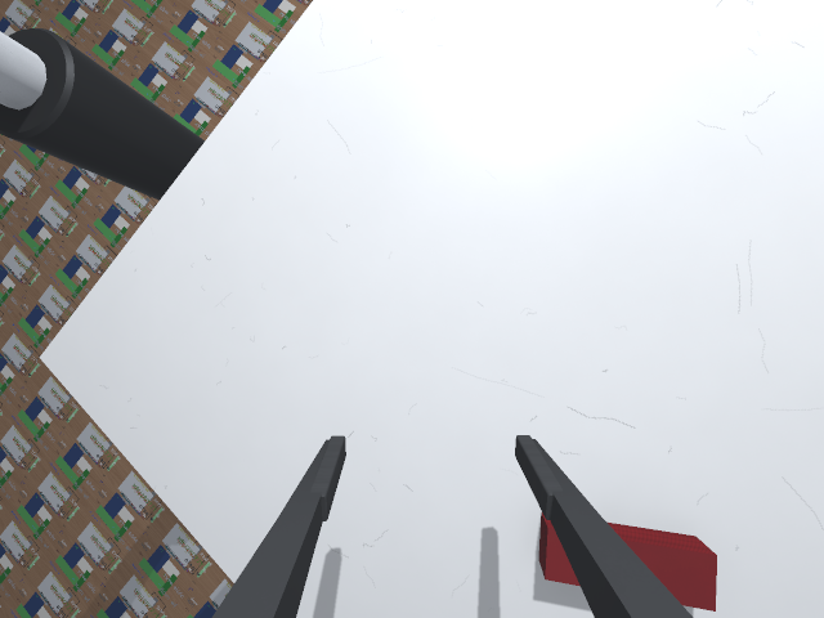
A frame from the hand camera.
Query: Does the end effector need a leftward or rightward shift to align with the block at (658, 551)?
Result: Right.
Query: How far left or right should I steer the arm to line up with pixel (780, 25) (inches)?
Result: 8.2 inches right.
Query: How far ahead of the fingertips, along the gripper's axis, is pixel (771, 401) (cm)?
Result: 2.9 centimetres.
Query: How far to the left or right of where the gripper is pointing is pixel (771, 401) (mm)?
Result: 192 millimetres right.
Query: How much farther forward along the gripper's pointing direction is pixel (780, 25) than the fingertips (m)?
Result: 0.084 metres.
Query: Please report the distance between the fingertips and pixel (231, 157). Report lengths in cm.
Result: 24.6 centimetres.
